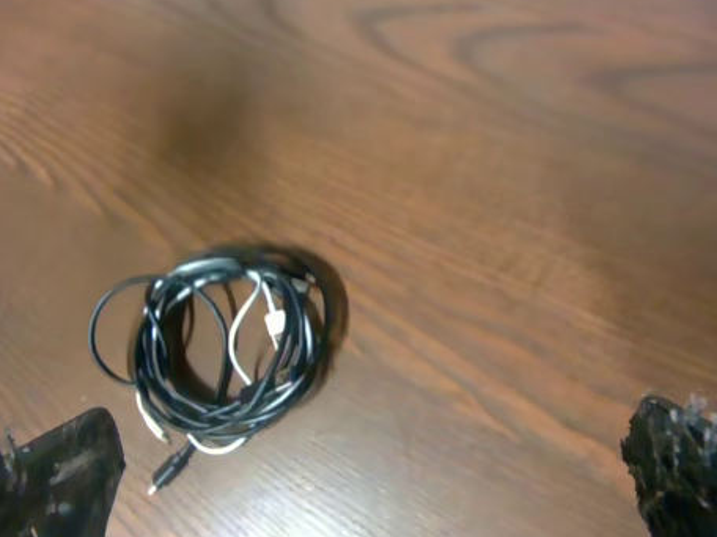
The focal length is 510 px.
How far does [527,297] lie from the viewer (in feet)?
1.048

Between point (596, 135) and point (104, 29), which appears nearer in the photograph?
point (596, 135)

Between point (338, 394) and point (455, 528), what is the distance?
10.4 centimetres

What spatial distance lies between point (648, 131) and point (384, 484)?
0.282m

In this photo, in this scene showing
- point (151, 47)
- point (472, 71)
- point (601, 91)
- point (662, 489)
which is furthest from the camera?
point (151, 47)

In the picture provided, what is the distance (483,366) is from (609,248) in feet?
0.351

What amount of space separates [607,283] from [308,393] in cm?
20.1

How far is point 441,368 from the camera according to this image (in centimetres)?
32.0

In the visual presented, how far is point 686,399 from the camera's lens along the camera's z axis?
278 millimetres

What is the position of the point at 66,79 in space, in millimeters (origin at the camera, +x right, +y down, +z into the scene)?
(-295, -192, 513)

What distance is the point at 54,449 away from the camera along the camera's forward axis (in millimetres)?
77

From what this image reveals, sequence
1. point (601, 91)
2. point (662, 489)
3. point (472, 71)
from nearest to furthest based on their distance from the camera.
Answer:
point (662, 489) → point (601, 91) → point (472, 71)

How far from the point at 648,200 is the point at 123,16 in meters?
0.516

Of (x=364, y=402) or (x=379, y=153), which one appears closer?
(x=364, y=402)

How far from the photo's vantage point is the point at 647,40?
0.352 meters

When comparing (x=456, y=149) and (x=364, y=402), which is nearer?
(x=364, y=402)

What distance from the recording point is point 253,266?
0.357 metres

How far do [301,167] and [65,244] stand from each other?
0.730 ft

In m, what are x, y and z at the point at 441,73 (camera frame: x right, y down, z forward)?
(0.063, -0.150, 0.390)

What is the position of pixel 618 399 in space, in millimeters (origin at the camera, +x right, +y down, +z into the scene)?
(147, 74, 287)

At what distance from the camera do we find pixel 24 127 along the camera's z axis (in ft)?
1.666

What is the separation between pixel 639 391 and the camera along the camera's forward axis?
0.286 m

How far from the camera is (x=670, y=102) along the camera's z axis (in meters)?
0.333
